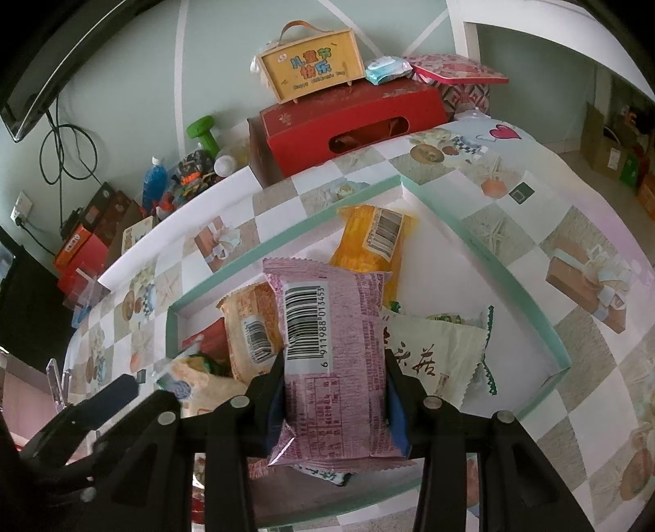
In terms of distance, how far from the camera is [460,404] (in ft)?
0.396

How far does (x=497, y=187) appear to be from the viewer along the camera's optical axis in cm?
21.3

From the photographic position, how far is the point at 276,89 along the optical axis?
0.391 metres

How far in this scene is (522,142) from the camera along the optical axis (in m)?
0.240

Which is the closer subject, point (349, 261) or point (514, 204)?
point (349, 261)

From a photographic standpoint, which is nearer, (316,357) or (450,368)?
(316,357)

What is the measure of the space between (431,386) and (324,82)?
0.570m

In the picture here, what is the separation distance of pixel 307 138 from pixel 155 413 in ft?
1.358

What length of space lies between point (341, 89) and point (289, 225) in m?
0.393

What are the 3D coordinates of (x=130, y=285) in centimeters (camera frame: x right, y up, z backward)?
(-34.0, 0.5, -32.6)

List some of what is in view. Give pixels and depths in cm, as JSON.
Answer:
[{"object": "pink pack", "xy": [331, 351], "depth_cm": 9.5}, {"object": "tray", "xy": [483, 254], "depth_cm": 17.0}]

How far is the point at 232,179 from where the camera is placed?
0.333 metres

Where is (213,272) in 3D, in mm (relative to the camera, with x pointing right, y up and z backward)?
(-145, 20, -284)

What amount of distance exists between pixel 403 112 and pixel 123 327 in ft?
1.947

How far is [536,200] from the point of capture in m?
0.178

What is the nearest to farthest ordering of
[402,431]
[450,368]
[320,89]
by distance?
[402,431] → [450,368] → [320,89]

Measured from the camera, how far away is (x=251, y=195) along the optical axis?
0.335m

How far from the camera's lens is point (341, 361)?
9.4 cm
